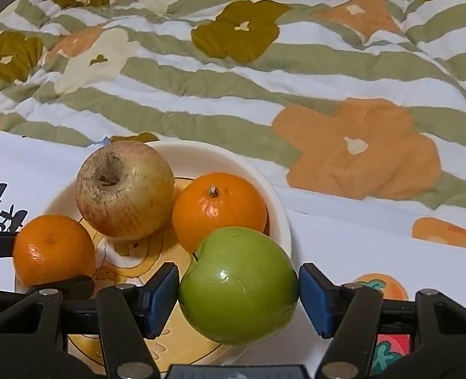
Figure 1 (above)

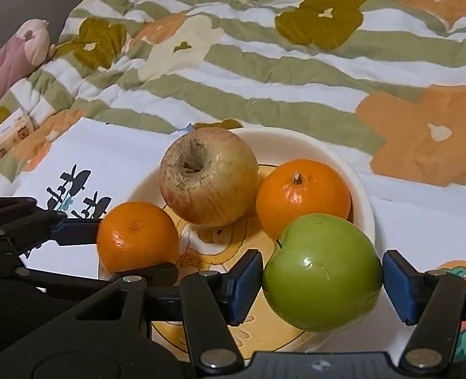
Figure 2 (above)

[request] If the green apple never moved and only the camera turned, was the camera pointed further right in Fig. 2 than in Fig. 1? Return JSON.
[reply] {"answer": "no"}
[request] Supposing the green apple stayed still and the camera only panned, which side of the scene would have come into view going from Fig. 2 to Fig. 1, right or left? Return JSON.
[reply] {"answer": "right"}
